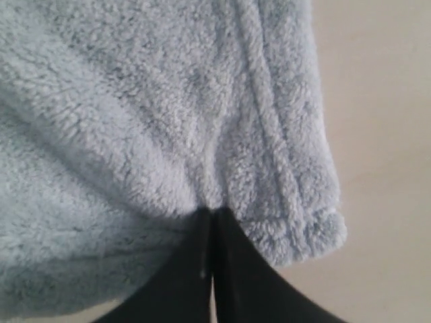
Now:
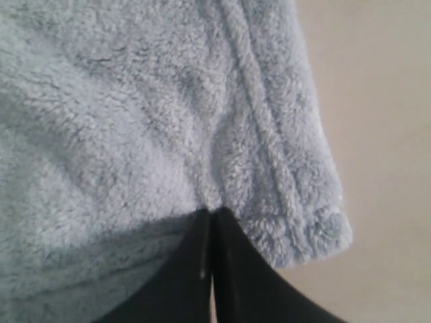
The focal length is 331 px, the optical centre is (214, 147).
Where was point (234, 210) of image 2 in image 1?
moved
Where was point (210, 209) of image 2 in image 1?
moved
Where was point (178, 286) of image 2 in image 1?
on the gripper
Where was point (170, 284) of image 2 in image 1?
on the gripper
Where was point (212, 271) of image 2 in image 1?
on the gripper
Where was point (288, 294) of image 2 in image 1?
on the gripper
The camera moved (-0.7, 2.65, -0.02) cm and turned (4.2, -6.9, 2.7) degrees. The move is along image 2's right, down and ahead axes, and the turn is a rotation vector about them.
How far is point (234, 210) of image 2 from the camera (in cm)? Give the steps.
Match in image 1: it moved, so can't triangulate
Depth by eye ≈ 11.2 cm
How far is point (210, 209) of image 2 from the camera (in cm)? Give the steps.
Match in image 1: it moved, so can't triangulate
Depth by eye ≈ 11.2 cm
